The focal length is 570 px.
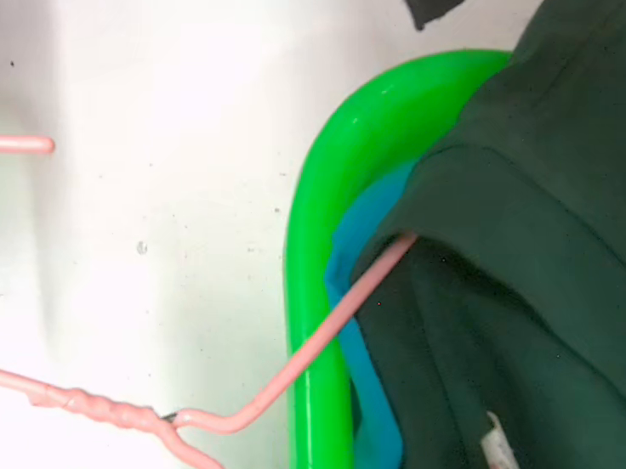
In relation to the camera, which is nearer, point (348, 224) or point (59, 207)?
point (348, 224)

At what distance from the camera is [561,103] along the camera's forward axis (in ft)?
0.52

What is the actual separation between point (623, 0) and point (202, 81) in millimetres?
169

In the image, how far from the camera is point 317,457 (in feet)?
0.44

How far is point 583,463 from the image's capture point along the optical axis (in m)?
0.13

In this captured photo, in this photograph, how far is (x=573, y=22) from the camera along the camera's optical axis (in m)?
0.17

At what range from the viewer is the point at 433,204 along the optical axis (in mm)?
148

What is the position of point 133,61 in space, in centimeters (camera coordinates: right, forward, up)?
(-8.3, 26.3, 7.2)

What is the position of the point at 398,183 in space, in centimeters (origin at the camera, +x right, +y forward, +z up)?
(2.4, 17.4, 1.3)

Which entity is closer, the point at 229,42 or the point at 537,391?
the point at 537,391

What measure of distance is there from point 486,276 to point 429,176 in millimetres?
28

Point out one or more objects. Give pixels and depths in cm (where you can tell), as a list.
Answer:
- green basket [311, 408]: 13.8 cm
- pink hanger [89, 400]

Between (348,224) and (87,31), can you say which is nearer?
(348,224)

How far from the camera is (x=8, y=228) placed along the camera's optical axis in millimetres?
225

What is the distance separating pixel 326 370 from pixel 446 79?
9.5 centimetres

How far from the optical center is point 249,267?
249mm

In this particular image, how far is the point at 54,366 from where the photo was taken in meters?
0.21

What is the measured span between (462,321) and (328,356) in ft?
0.12
